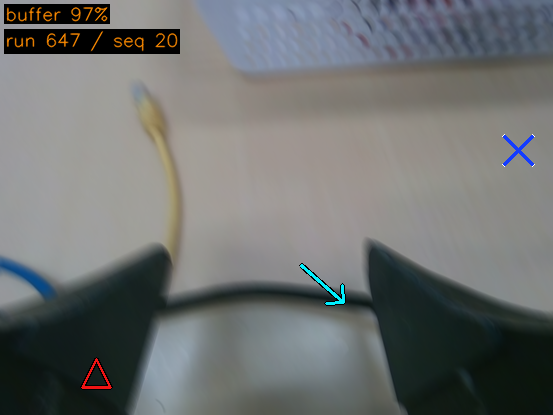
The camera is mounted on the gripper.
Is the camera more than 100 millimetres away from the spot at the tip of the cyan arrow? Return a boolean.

True

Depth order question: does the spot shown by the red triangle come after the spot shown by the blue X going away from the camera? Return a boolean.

False

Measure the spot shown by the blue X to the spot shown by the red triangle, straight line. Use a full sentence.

From the spot shown by the blue X to the spot shown by the red triangle it is 256 millimetres.

